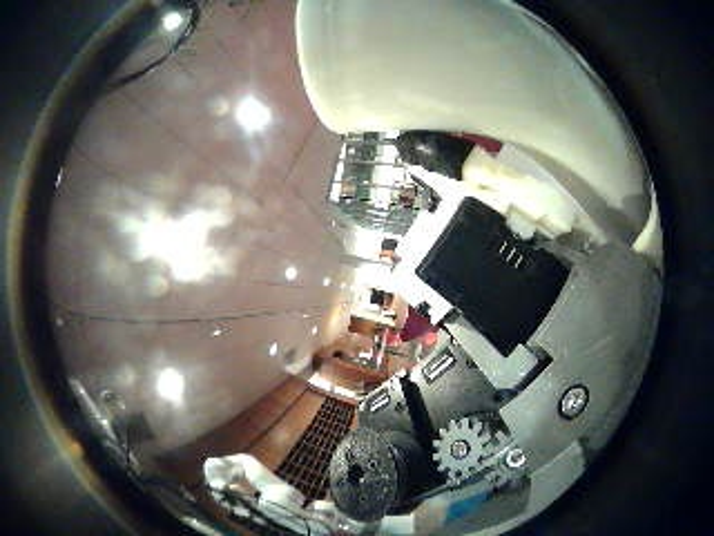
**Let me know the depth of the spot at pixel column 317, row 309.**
I'd say 4.76m.

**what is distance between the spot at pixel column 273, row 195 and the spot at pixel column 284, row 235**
Close to 0.77m.

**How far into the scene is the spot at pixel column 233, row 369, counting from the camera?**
I'd estimate 2.17m.

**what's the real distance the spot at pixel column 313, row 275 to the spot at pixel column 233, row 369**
About 2.73m.

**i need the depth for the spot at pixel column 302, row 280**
The spot at pixel column 302, row 280 sits about 3.80m away.

